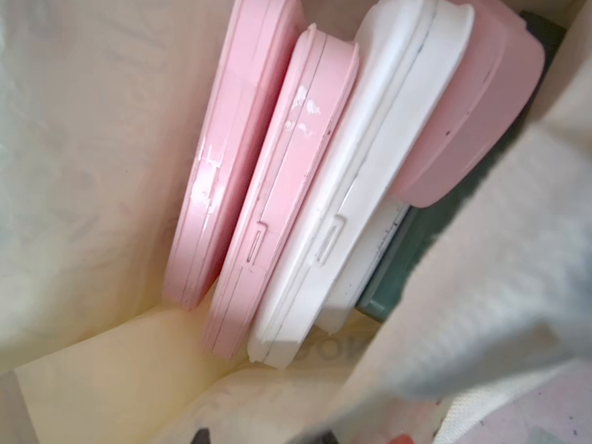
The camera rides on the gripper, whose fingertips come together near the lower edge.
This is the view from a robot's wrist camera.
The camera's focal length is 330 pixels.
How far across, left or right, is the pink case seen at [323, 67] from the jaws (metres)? 0.025 to the right
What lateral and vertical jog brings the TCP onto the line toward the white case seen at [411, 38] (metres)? 0.053 to the right and 0.098 up
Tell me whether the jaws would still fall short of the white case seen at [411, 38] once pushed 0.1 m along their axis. No
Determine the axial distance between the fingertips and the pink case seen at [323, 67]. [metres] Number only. 0.074
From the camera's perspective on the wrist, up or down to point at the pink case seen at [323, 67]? up
